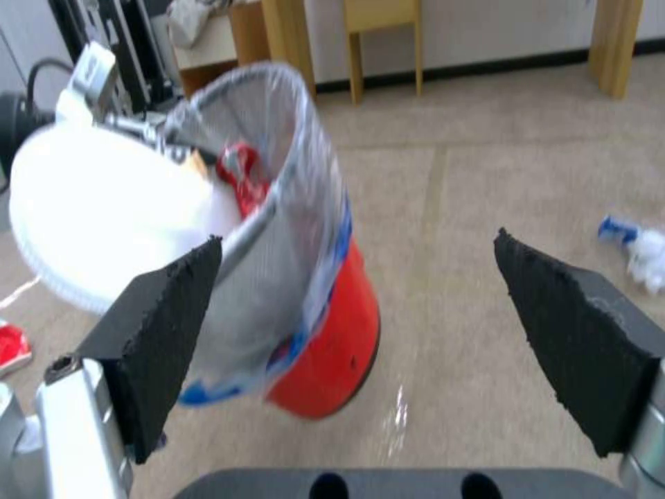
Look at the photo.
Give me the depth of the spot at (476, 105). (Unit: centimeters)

142 cm

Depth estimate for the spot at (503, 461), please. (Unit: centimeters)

45 cm

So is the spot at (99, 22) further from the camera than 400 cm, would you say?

no

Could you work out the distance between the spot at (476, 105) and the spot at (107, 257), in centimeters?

149 cm

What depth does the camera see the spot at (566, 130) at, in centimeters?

111 cm

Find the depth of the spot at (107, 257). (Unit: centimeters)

24 cm

